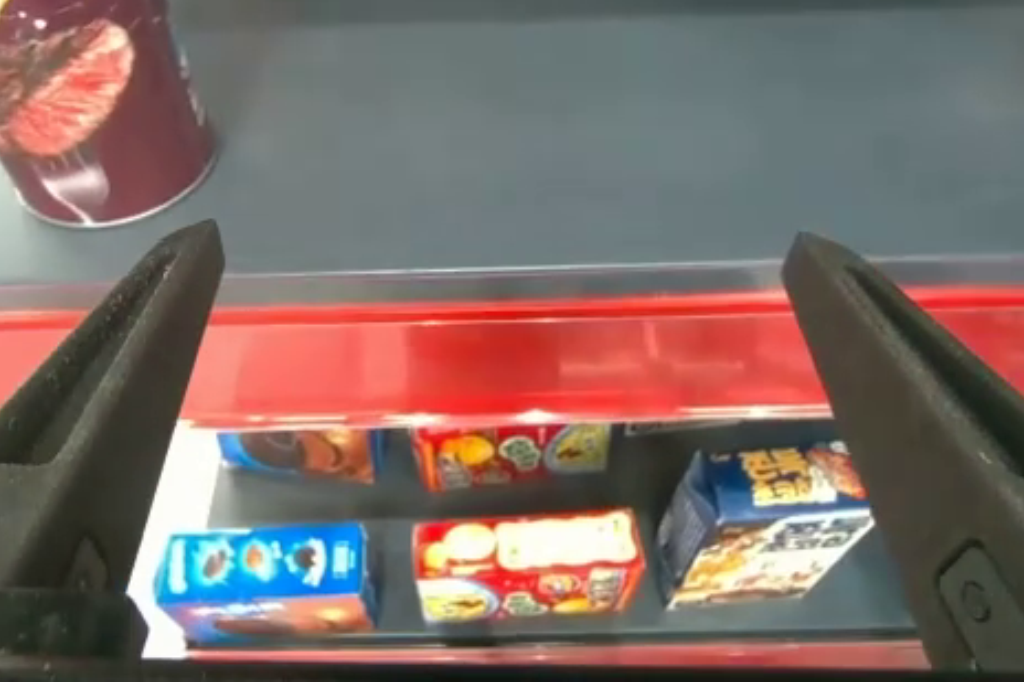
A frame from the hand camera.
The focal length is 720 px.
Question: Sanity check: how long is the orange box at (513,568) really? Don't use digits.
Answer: Fifteen centimetres.

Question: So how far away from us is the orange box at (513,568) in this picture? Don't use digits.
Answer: Forty-eight centimetres.

